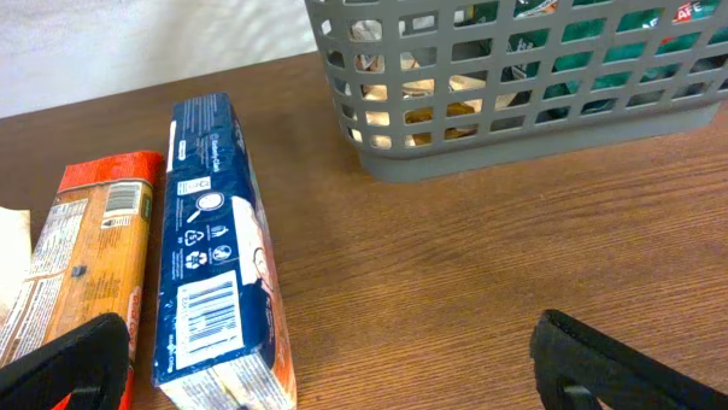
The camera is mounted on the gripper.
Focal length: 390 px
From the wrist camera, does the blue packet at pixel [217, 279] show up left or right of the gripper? left
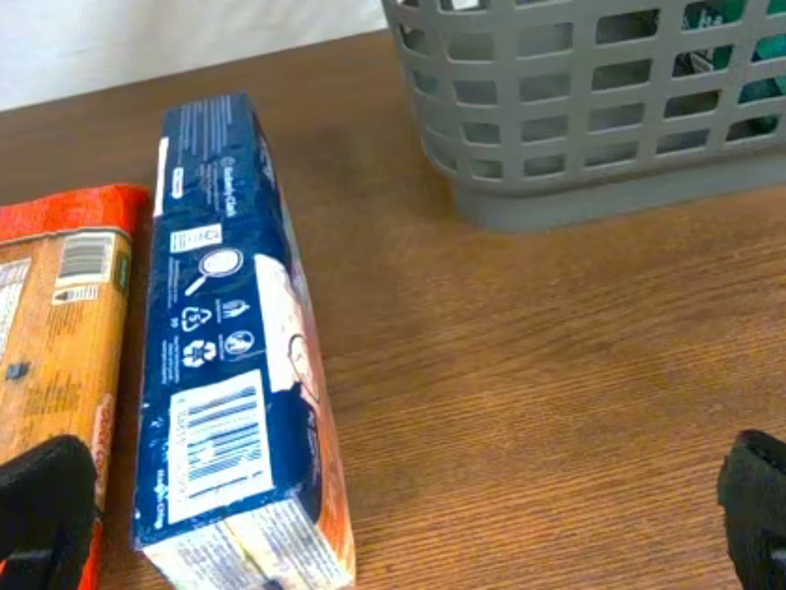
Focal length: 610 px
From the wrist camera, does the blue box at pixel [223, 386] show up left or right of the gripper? left
